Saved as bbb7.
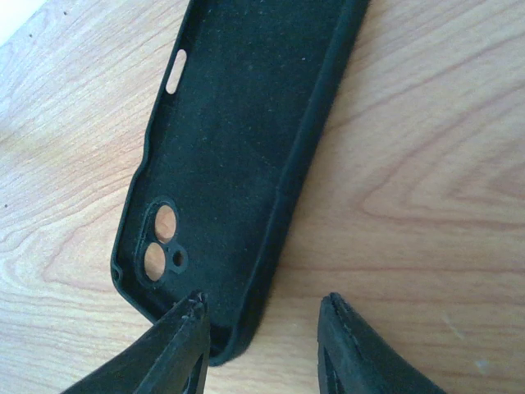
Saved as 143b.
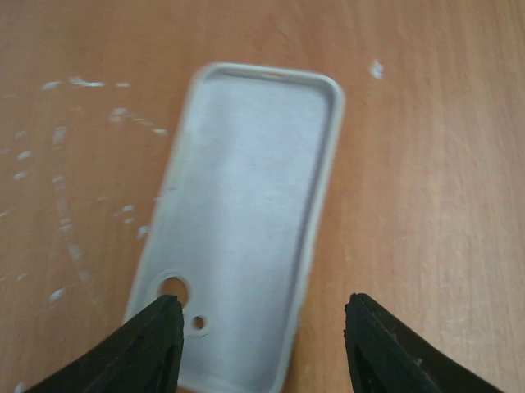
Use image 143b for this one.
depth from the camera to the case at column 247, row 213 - 16 centimetres.
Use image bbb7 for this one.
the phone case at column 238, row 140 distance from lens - 12 centimetres.
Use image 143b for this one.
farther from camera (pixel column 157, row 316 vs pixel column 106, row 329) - Pixel column 106, row 329.
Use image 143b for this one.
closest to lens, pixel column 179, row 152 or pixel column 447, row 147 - Pixel column 447, row 147.
